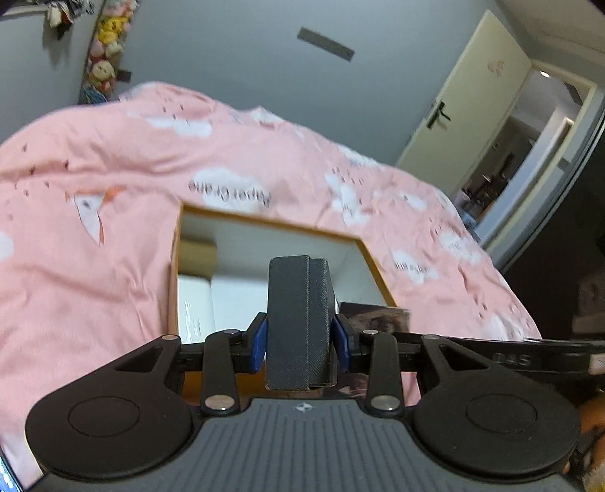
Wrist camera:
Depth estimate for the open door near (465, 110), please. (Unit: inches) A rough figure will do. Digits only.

72

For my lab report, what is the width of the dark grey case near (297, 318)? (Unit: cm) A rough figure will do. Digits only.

3

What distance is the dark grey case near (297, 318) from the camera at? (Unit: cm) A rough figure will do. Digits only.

13

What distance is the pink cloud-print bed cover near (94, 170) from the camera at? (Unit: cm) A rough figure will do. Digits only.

36

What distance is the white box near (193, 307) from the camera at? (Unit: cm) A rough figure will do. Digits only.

33

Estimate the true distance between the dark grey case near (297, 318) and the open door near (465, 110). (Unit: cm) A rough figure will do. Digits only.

247

